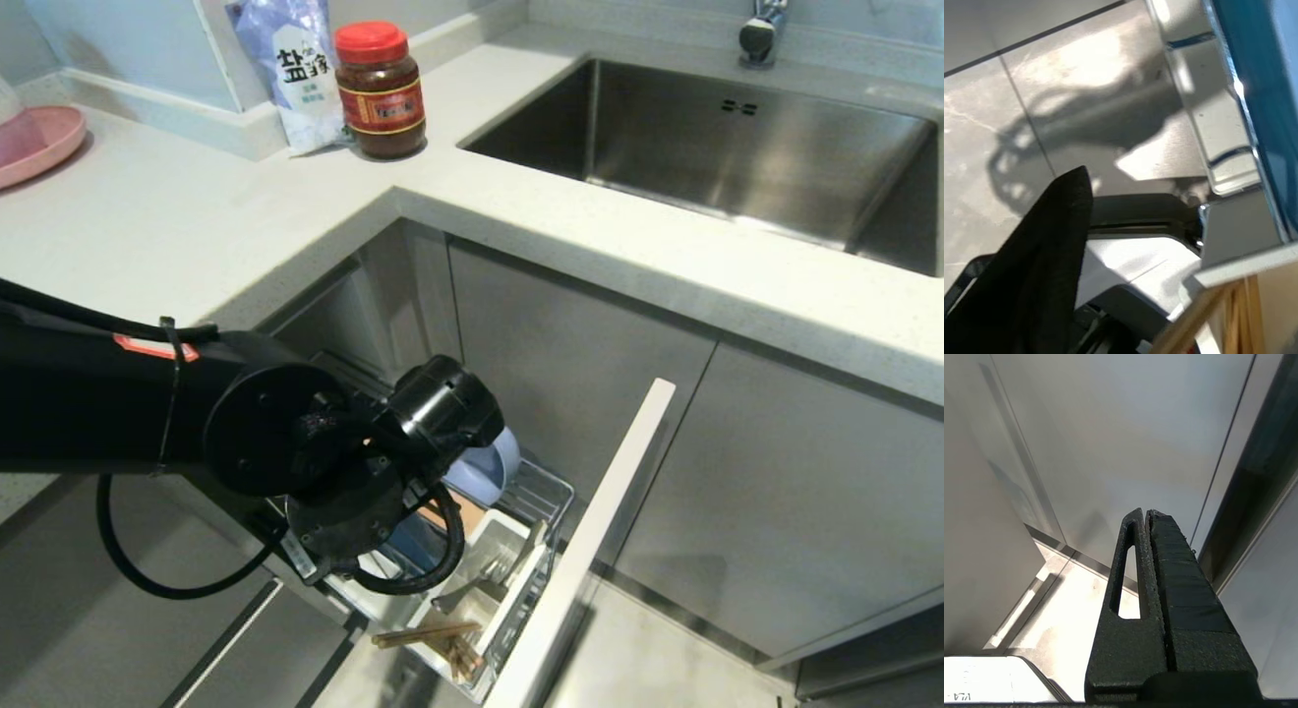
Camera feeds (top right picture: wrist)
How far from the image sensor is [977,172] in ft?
3.107

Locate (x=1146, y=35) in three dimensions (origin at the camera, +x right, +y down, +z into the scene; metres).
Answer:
(0.046, -0.238, 0.810)

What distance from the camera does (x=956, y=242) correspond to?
3.284ft

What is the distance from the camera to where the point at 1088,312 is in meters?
0.720

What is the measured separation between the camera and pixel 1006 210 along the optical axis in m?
0.959

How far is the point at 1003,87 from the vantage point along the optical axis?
886 millimetres

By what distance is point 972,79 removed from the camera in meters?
0.893

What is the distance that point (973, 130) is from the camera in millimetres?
923

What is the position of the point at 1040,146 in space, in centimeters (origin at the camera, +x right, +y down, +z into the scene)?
(-14.1, -5.5, 90.7)

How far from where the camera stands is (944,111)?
92.4cm

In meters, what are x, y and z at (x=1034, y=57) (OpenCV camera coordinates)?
(-0.142, -0.204, 0.857)

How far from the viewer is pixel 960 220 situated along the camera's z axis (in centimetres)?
98.4
